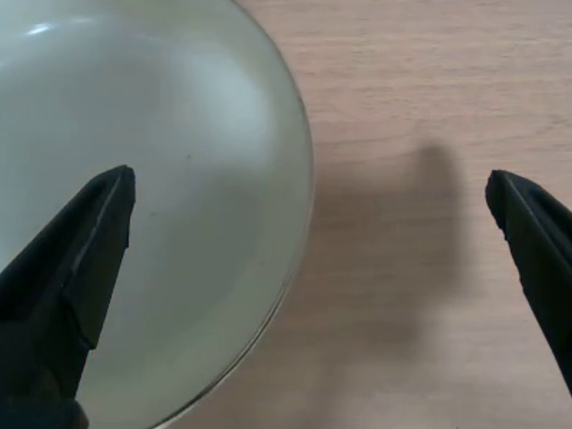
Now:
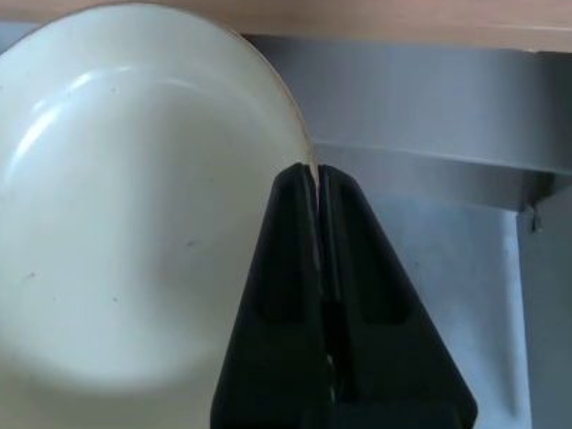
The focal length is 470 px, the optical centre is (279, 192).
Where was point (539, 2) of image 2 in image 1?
out of view
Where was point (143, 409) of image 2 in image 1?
out of view
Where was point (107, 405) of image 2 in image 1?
out of view
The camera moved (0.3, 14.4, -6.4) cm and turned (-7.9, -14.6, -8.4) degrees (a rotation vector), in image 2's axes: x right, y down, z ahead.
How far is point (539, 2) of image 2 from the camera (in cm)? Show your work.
Match in image 1: out of view, so can't triangulate
Estimated depth ≈ 16.5 cm
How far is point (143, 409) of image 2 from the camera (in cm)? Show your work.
Match in image 1: out of view, so can't triangulate
Estimated depth ≈ 15.4 cm
